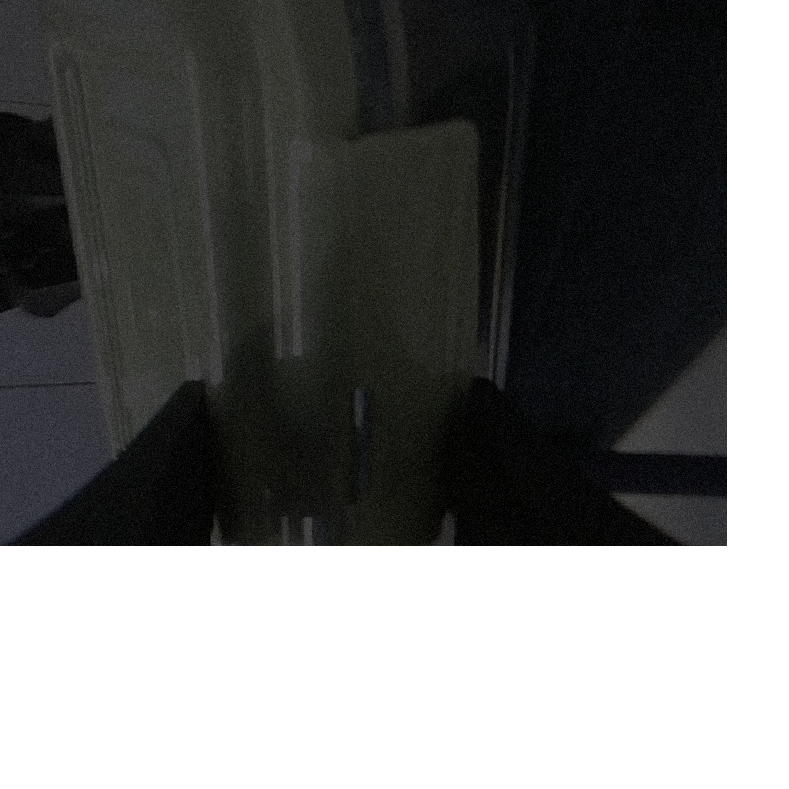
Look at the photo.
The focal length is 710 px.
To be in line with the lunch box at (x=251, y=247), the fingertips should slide 0.011 meters to the left.
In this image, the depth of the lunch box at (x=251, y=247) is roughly 0.093 meters.
